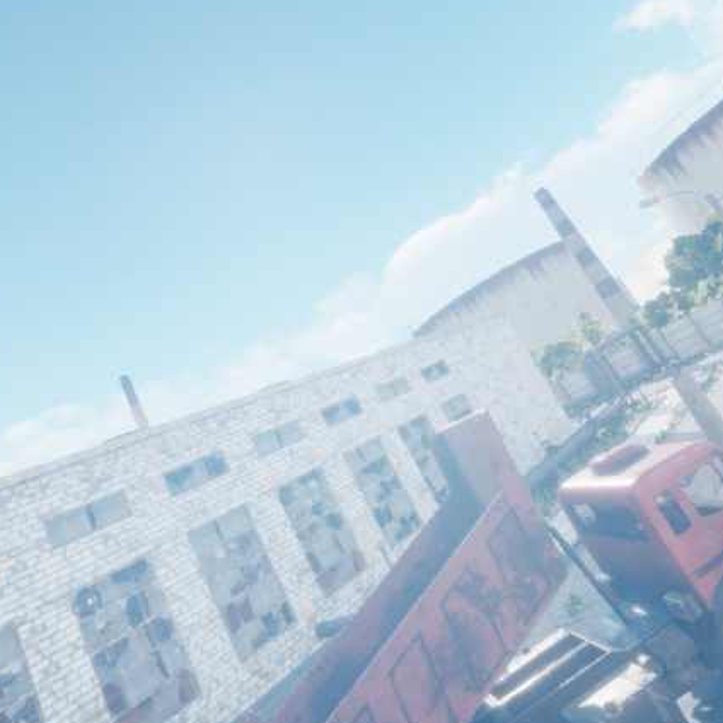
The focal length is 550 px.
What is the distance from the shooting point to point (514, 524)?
8.72m

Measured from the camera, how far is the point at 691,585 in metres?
8.92

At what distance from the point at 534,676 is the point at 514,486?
3910 millimetres

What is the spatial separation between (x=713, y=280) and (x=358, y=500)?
154 feet

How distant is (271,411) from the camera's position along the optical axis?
26.9 metres

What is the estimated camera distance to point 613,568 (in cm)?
1104

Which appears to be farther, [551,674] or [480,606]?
[551,674]

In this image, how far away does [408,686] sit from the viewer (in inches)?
317

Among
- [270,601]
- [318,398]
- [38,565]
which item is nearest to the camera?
[38,565]

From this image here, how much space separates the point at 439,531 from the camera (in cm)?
1150

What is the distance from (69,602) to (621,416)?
115 ft

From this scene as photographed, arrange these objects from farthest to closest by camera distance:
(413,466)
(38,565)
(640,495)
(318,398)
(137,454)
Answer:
1. (413,466)
2. (318,398)
3. (137,454)
4. (38,565)
5. (640,495)

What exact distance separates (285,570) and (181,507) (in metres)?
5.21

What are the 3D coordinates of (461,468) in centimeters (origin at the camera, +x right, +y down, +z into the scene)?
(202, 214, 1152)

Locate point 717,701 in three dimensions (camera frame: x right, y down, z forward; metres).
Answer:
(5.83, 5.55, 9.81)

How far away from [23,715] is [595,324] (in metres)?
63.3

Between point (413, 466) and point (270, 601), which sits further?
point (270, 601)

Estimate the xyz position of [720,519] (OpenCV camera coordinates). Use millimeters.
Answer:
(5662, 2457, 9163)

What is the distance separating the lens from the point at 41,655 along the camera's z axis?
17574 mm

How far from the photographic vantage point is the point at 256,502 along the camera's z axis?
24336 mm

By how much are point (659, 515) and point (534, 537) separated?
2.12 meters

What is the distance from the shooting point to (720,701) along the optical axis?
9772 millimetres

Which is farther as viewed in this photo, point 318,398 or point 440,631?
point 318,398
